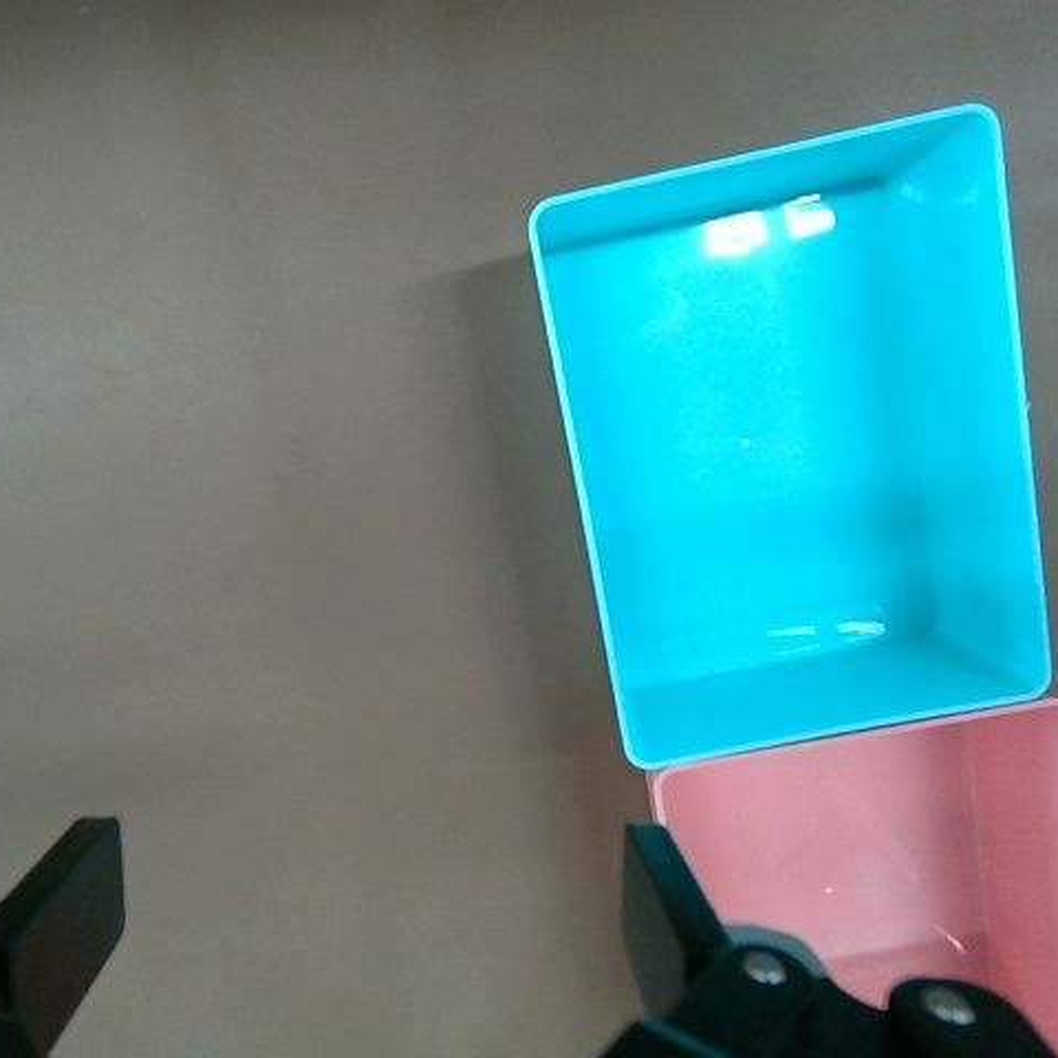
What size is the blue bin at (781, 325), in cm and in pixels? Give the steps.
Real span ≈ 32.2 cm
Edges: (758, 153), (865, 727)
Apparent span = sqrt((865 - 758)^2 + (727 - 153)^2) = 584 px
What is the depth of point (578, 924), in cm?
60.9
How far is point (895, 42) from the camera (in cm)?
51.1
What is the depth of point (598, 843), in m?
0.599
